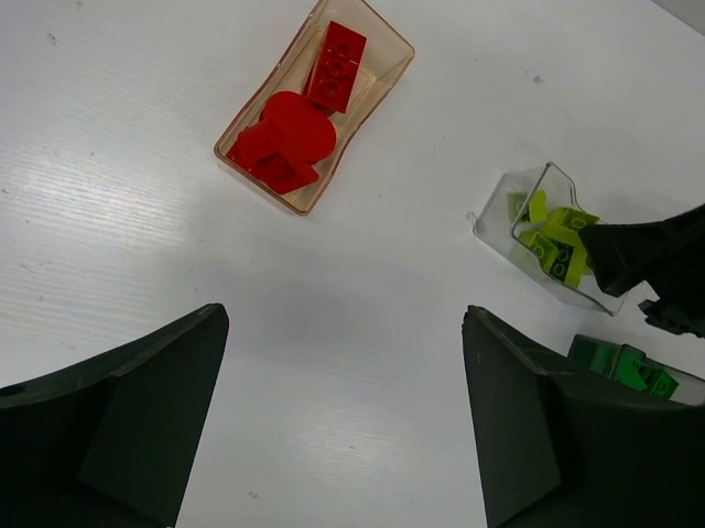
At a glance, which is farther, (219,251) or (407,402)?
(407,402)

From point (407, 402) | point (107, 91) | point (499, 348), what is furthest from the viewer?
point (407, 402)

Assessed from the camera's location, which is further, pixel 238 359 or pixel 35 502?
pixel 238 359

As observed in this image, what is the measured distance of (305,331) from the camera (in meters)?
0.39

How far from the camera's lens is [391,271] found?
417 millimetres

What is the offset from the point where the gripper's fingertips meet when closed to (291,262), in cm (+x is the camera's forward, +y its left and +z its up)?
(23.5, 4.8, 2.2)

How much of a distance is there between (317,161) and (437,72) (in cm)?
16.8

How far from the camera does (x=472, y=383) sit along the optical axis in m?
0.13

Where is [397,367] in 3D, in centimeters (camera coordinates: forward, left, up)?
(42.9, -4.4, -9.9)

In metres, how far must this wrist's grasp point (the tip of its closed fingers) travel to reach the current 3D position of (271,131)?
0.22

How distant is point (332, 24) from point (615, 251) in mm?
288

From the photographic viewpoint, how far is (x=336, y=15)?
0.35 m

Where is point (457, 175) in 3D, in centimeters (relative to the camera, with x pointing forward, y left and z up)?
(43.2, -10.5, 9.3)

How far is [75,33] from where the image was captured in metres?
0.32

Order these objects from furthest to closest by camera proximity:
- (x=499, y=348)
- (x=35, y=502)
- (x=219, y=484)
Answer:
(x=219, y=484)
(x=499, y=348)
(x=35, y=502)

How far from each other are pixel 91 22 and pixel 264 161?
0.16m

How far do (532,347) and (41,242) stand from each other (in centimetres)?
35.3

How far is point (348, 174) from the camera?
0.39 meters

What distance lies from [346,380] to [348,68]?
0.898ft

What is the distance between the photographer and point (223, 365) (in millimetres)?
372

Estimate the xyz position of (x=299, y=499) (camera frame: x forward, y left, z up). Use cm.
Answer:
(40.7, 5.1, -22.0)

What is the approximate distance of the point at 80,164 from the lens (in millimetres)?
324

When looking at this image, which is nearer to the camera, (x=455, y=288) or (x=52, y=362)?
(x=52, y=362)

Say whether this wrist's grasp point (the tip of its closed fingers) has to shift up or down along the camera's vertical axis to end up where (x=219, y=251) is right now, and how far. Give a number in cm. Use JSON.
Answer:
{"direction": "up", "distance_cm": 3.1}

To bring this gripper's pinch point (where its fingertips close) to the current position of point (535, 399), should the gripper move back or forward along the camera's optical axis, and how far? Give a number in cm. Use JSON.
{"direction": "back", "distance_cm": 6.8}

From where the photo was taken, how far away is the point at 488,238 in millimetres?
451

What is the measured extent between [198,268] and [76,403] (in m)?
0.30
